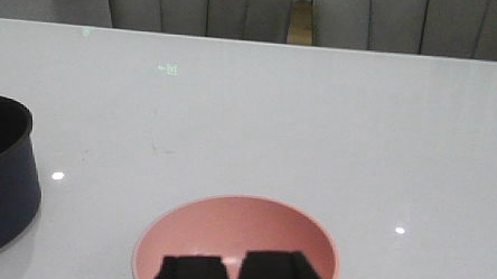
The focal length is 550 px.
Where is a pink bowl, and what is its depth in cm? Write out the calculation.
Location: (222, 225)
Endpoints: (135, 249), (329, 238)
Span in the image = √((329 − 135)² + (249 − 238)²) = 194 px
Actual span ≈ 13.8 cm
Depth = focal length × actual span ÷ span in the image = 550 × 13.8 ÷ 194 = 39.1 cm
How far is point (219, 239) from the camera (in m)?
0.427
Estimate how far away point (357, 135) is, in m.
0.636
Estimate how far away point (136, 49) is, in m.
0.901
